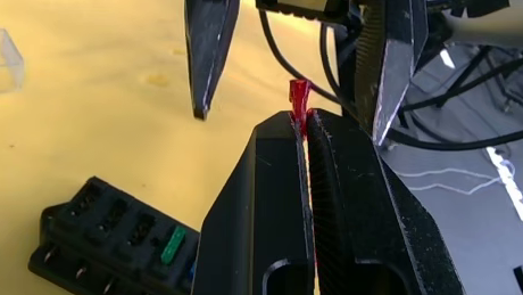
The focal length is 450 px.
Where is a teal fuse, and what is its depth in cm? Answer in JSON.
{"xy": [179, 236], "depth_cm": 20.3}
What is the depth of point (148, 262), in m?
0.191
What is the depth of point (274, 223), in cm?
6.2
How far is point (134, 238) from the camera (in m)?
0.198
